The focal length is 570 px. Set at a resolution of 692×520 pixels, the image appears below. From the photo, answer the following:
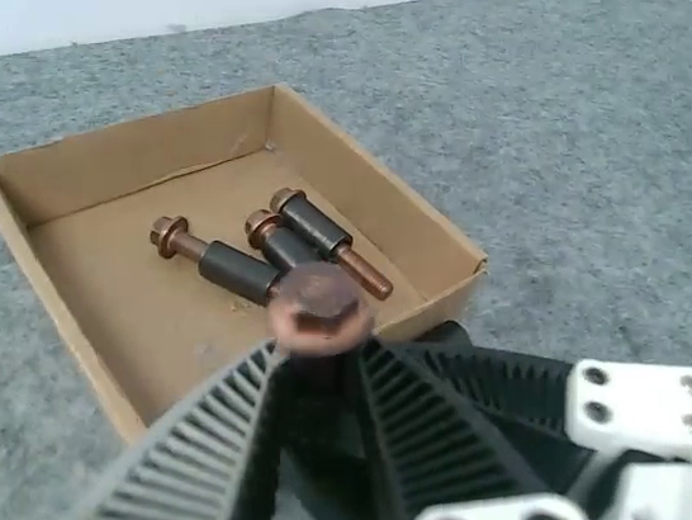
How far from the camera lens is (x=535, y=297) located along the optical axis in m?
0.301

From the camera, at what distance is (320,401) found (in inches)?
4.84

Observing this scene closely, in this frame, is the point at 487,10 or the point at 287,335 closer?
the point at 287,335

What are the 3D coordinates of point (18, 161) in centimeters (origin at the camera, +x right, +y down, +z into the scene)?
(-14.9, -4.4, 26.6)

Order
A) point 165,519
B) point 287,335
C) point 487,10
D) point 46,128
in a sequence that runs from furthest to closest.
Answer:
point 487,10
point 46,128
point 287,335
point 165,519

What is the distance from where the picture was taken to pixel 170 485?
83mm

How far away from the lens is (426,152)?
1.264ft

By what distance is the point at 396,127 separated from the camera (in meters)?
0.402

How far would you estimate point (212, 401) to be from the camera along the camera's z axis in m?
0.103

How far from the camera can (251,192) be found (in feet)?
1.053

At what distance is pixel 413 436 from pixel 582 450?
0.042 m

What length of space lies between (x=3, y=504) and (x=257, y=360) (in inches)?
5.56

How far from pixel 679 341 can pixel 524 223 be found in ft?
0.347

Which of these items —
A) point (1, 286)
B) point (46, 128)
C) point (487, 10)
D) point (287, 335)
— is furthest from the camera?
point (487, 10)

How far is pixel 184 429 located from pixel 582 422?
75 millimetres

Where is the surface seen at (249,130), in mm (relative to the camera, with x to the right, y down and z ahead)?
(-56, -75, 333)

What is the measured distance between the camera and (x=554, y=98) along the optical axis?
0.442 metres

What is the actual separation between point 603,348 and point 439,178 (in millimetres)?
147

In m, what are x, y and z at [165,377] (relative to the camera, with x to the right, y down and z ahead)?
(-0.075, 0.049, 0.239)

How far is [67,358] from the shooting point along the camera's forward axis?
0.238m

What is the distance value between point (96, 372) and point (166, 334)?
0.227 feet

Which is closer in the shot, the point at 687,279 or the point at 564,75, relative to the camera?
the point at 687,279
